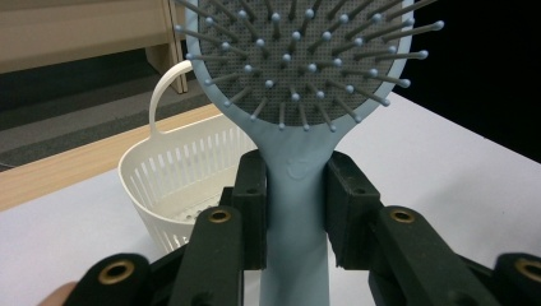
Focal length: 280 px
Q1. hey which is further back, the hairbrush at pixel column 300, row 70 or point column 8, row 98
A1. Point column 8, row 98 lies farther out.

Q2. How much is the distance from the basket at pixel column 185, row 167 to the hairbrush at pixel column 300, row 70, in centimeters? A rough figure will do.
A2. 22cm

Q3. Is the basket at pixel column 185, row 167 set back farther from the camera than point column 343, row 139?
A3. no

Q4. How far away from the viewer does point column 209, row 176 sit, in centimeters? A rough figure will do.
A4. 30cm from the camera.

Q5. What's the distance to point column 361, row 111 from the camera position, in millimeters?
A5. Approximately 81mm.

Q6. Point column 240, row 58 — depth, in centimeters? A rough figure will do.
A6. 8cm or so.

